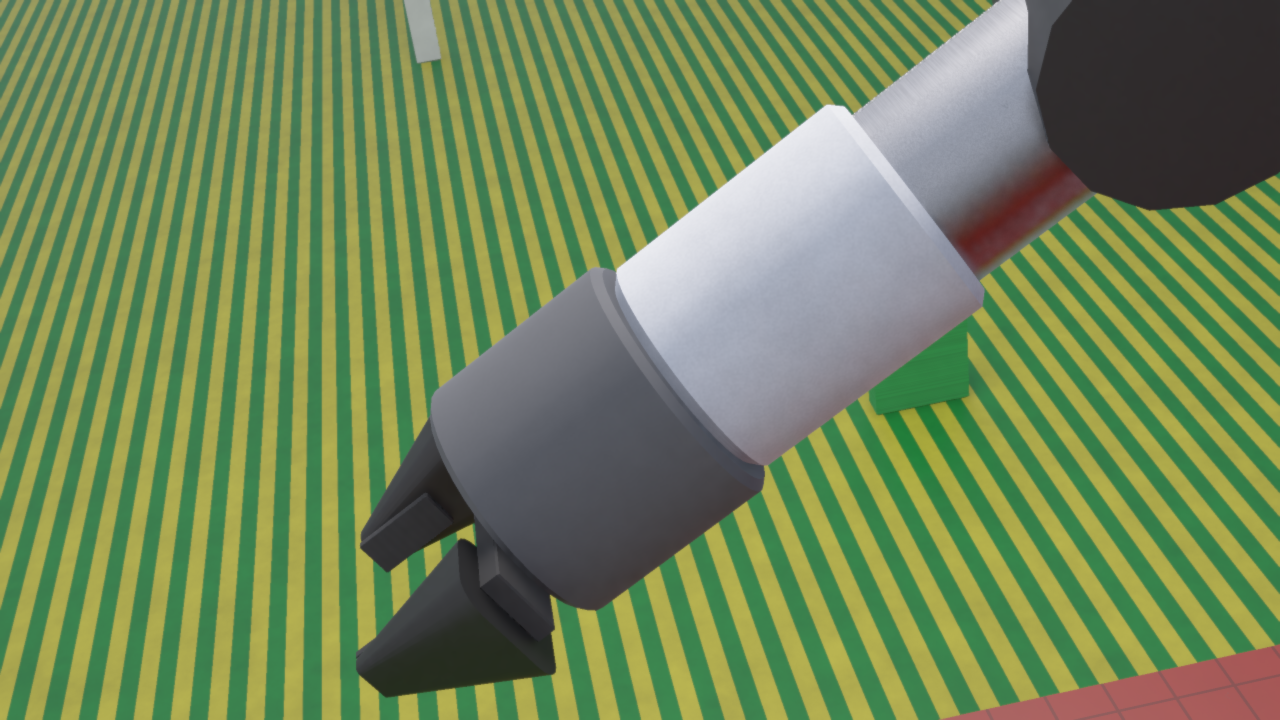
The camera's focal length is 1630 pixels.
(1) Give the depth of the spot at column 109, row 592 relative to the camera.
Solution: ~2.0 m
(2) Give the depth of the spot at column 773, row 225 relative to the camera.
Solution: ~0.4 m
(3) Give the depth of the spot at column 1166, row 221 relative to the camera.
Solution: ~2.4 m
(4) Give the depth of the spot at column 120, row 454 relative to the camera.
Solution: ~2.2 m
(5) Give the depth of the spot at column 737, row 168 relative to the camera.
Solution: ~2.8 m
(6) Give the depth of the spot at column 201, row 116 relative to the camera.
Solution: ~3.3 m
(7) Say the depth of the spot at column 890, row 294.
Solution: ~0.4 m
